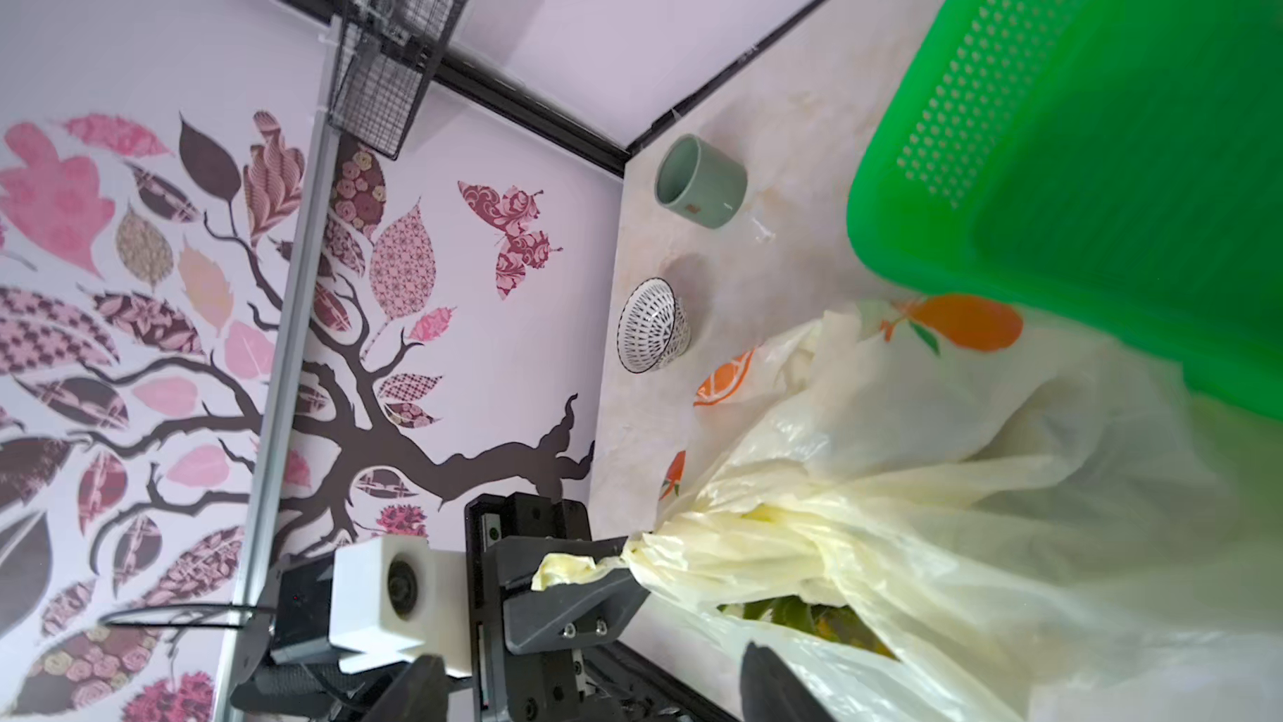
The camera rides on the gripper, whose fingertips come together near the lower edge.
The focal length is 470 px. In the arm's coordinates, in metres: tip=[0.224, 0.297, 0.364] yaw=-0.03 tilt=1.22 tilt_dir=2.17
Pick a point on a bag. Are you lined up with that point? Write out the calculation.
Bag: pixel (952, 468)
Going straight down, the gripper lands at: (900, 659)
Offset right in the picture ~ 0.027 m
Offset up in the picture ~ 0.052 m
Picture right, in the arm's axes = (cos(yaw), sin(yaw)) = (cos(-0.03), sin(-0.03)) = (1.000, -0.030)
Picture up, in the arm's axes = (-sin(yaw), cos(yaw)) = (0.030, 1.000)
Move = offset right * picture right + offset up * picture up = 0.027 * (1.000, -0.030) + 0.052 * (0.030, 1.000) = (0.029, 0.051) m
Goal = tip + move = (0.224, 0.297) + (0.029, 0.051) = (0.253, 0.348) m
Length of the move = sqrt(0.029**2 + 0.051**2) = 0.059 m
Lined up (within 0.02 m)? 0.059 >= 0.02, so no
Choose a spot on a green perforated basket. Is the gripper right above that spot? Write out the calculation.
Green perforated basket: pixel (1069, 180)
Going straight down, the gripper lands at: (900, 659)
Offset right in the picture ~ 0.055 m
Offset up in the picture ~ 0.265 m
Picture right, in the arm's axes = (cos(yaw), sin(yaw)) = (cos(-0.03), sin(-0.03)) = (1.000, -0.030)
Picture up, in the arm's axes = (-sin(yaw), cos(yaw)) = (0.030, 1.000)
Move = offset right * picture right + offset up * picture up = 0.055 * (1.000, -0.030) + 0.265 * (0.030, 1.000) = (0.063, 0.263) m
Goal = tip + move = (0.224, 0.297) + (0.063, 0.263) = (0.287, 0.560) m
Length of the move = sqrt(0.063**2 + 0.263**2) = 0.270 m
Lined up (within 0.02 m)? 0.270 >= 0.02, so no
